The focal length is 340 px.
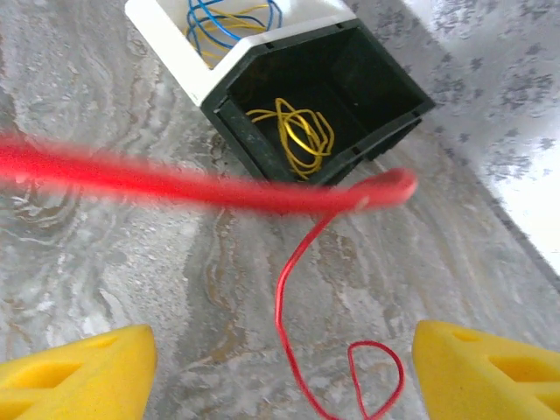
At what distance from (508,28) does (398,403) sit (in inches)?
14.91

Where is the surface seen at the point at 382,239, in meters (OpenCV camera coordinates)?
(0.100, 0.028, 0.336)

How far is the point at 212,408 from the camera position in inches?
8.96

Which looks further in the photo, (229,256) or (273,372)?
(229,256)

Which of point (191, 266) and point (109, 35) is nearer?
point (191, 266)

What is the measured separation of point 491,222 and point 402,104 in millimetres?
186

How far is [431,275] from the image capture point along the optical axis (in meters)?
0.34

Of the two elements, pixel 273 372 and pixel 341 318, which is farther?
pixel 341 318

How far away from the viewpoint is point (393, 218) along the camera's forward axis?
35.2cm

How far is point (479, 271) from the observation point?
36.2cm

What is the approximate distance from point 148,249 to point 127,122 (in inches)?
4.65

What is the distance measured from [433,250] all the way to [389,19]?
303 mm

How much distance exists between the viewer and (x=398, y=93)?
1.100 feet

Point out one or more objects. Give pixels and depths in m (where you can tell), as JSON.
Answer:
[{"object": "yellow wires", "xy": [293, 131]}, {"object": "black bin", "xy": [367, 87], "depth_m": 0.359}]

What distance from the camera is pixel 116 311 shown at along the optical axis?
0.762ft

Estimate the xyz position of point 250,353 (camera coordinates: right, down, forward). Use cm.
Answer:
(-2.2, 10.5, 25.0)

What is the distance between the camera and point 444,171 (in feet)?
1.35

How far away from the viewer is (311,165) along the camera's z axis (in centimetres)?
30.7
